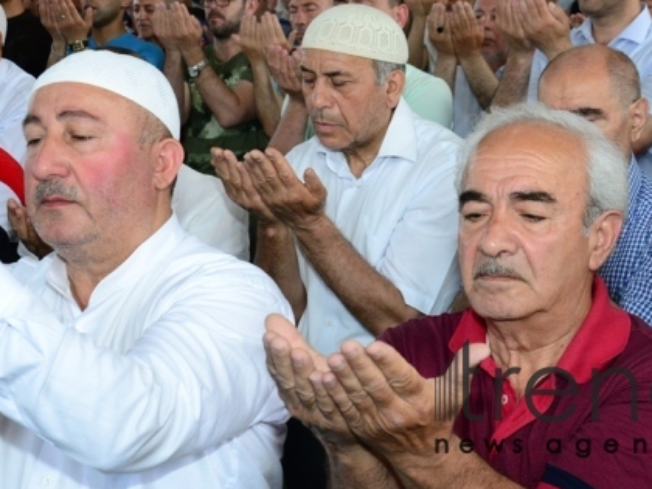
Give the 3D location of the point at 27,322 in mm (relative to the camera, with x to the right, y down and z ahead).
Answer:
(-334, 87, 1352)

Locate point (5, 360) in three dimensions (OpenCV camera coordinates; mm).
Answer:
(-355, 129, 1343)

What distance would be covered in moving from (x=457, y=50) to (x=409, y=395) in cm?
278

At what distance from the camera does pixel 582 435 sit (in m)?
1.52

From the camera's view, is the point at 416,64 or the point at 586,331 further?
the point at 416,64

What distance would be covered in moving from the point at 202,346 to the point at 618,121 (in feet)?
4.23

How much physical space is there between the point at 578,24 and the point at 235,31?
141 cm

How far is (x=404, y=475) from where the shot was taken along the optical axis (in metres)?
1.35

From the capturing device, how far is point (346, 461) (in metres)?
1.43

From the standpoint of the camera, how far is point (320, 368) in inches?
51.6

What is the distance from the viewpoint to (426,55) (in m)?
5.01

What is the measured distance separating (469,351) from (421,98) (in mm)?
2278

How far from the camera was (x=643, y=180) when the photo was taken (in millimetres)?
2350

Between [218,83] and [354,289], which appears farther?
[218,83]

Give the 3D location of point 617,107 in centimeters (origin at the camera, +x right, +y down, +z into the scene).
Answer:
(61, -29, 251)

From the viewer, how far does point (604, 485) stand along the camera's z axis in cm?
145

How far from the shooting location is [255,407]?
5.54ft

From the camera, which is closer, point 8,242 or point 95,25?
point 8,242

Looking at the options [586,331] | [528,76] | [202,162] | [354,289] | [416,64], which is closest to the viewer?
[586,331]

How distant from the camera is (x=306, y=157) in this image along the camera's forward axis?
299 centimetres

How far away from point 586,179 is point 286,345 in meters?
0.62

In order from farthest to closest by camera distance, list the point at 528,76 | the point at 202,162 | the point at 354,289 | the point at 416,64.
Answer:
the point at 416,64, the point at 202,162, the point at 528,76, the point at 354,289

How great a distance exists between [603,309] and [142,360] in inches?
25.9
